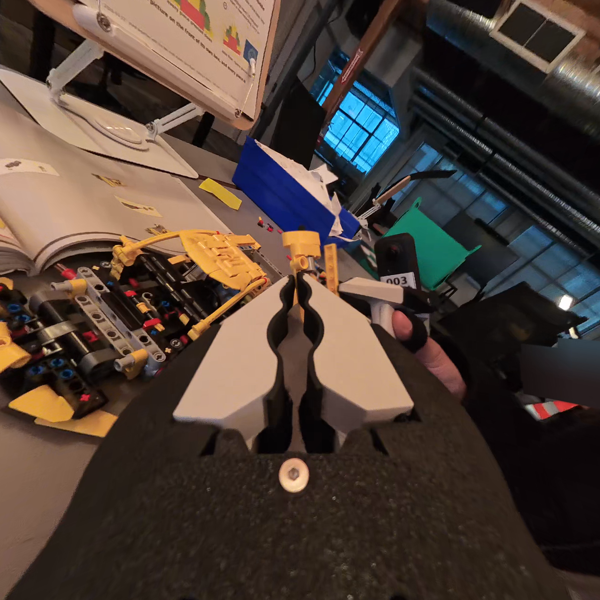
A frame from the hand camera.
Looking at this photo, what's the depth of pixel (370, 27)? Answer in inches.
About 136.7 in.
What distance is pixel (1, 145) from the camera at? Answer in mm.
Roughly 196 mm from the viewpoint.
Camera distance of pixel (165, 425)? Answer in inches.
I'd say 2.4 in.
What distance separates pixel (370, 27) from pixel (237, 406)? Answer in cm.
Best guess: 518.1 cm.
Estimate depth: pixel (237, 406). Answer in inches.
About 2.6 in from the camera.
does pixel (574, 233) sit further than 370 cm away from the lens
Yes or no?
yes
